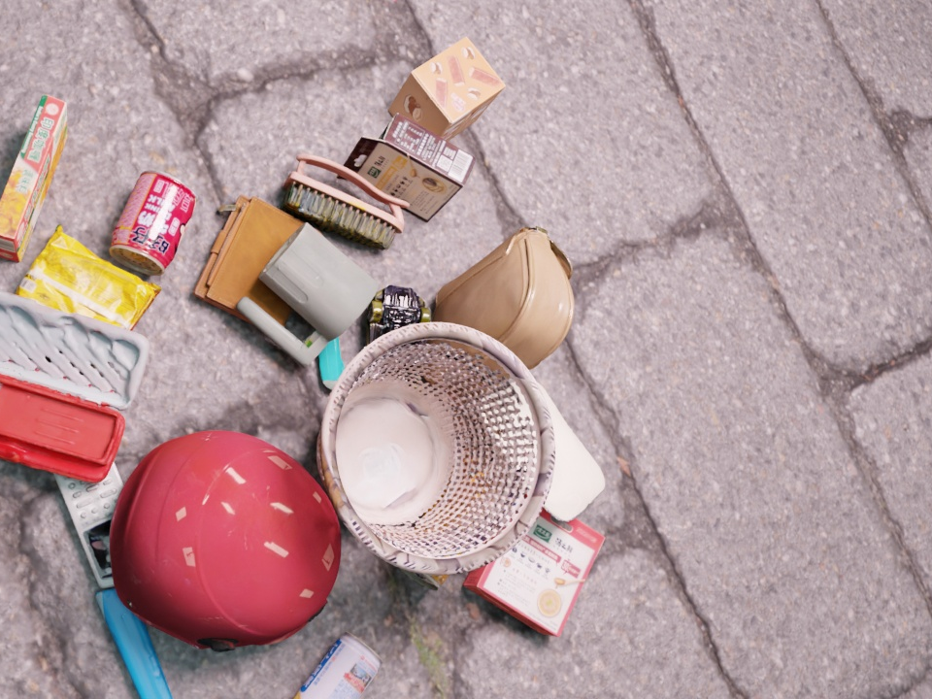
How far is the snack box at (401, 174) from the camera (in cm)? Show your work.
Endpoints: (360, 137), (448, 201)
True size ≈ 12.4 cm
Size in the image = √((448 − 360)² + (201 − 137)²) = 109 px
Focal length ≈ 890 px
Depth = focal length × true size ÷ size in the image = 890 × 12.4 ÷ 109 = 101.2 cm
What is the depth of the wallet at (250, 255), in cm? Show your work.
Endpoints: (280, 209), (235, 316)
True size ≈ 12.9 cm
Size in the image = √((280 − 235)² + (316 − 209)²) = 116 px
Depth = focal length × true size ÷ size in the image = 890 × 12.9 ÷ 116 = 99.0 cm
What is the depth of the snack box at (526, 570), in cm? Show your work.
Endpoints: (579, 519), (517, 619)
True size ≈ 13.3 cm
Size in the image = √((579 − 517)² + (619 − 519)²) = 118 px
Depth = focal length × true size ÷ size in the image = 890 × 13.3 ÷ 118 = 100.3 cm
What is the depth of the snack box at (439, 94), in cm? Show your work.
Endpoints: (389, 114), (475, 46)
True size ≈ 13.2 cm
Size in the image = √((475 − 389)² + (114 − 46)²) = 110 px
Depth = focal length × true size ÷ size in the image = 890 × 13.2 ÷ 110 = 106.8 cm
